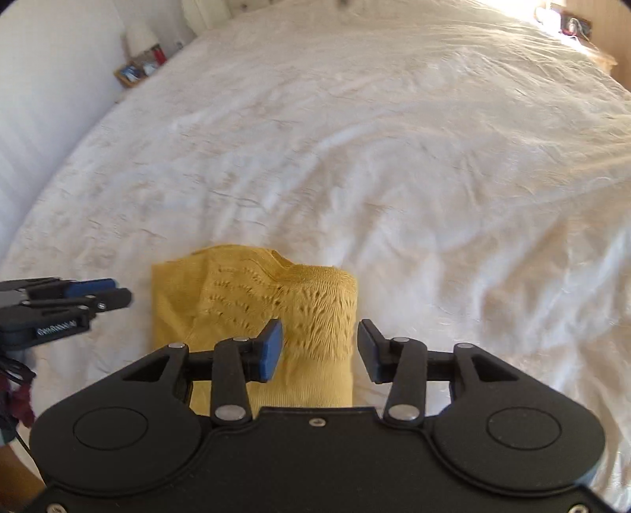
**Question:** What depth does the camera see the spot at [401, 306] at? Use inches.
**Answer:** 9.7 inches.

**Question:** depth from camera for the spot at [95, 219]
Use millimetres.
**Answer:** 445 millimetres.

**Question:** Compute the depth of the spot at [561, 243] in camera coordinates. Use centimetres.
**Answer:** 22.9 centimetres.

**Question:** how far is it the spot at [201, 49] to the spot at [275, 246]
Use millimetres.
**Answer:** 1250 millimetres.

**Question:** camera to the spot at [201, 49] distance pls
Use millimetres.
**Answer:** 992 millimetres.

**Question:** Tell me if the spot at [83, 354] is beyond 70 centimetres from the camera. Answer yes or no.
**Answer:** No.

